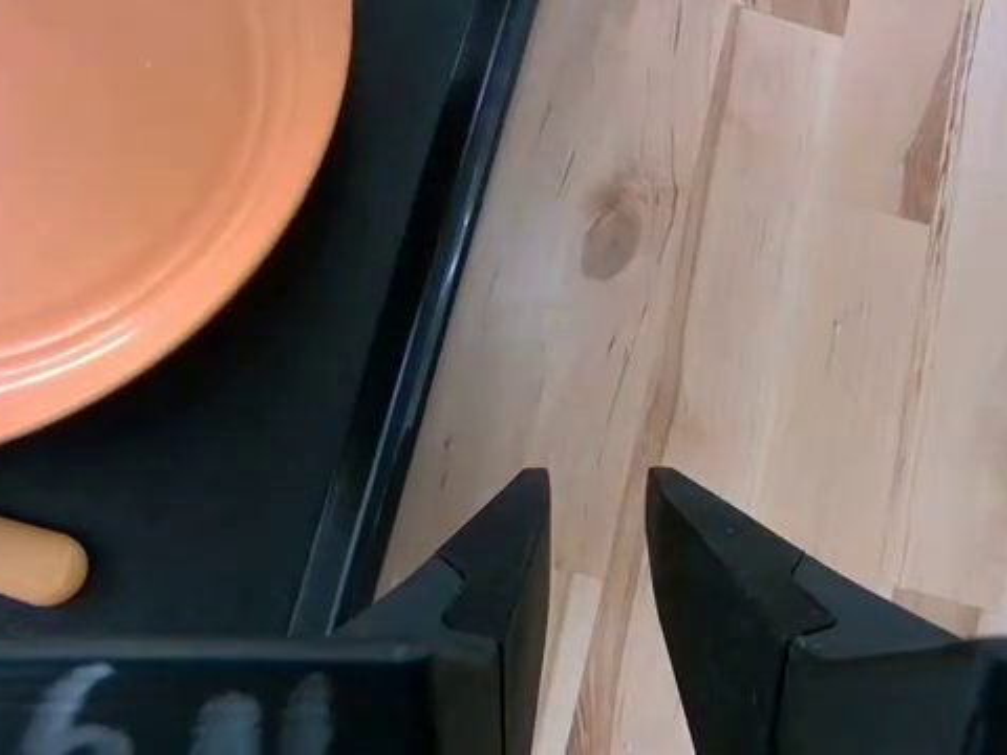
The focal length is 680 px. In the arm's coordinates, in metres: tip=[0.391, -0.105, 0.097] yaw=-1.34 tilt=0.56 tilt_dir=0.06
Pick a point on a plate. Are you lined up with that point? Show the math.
Plate: pixel (99, 128)
Going straight down, the gripper lands at: (544, 512)
Error right in the image ≈ -0.140 m
Error up in the image ≈ 0.116 m
Image right, in the arm's axes = (cos(yaw), sin(yaw)) = (cos(-1.34), sin(-1.34)) = (0.229, -0.973)
Image up, in the arm's axes = (-sin(yaw), cos(yaw)) = (0.973, 0.229)
Move = error right * image right + error up * image up = -0.140 * (0.229, -0.973) + 0.116 * (0.973, 0.229) = (0.081, 0.163) m
New position = tip + move = (0.391, -0.105) + (0.081, 0.163) = (0.472, 0.058) m
Distance to move = sqrt(0.081^2 + 0.163^2) = 0.182 m
Lined up (within 0.02 m)? 0.182 >= 0.02, so no
